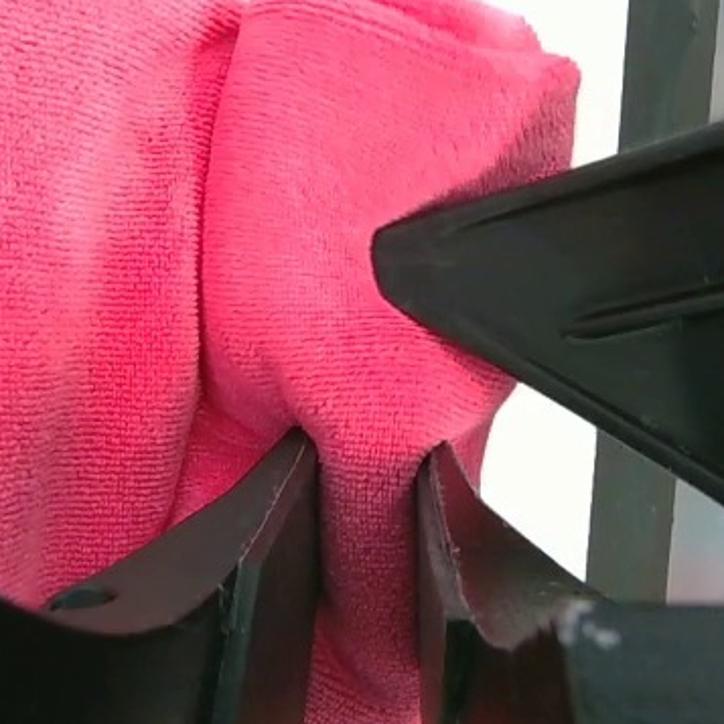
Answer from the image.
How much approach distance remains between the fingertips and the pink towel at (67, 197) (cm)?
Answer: About 1.5 centimetres.
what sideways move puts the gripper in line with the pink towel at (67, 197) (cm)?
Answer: Left: 4.5 centimetres.
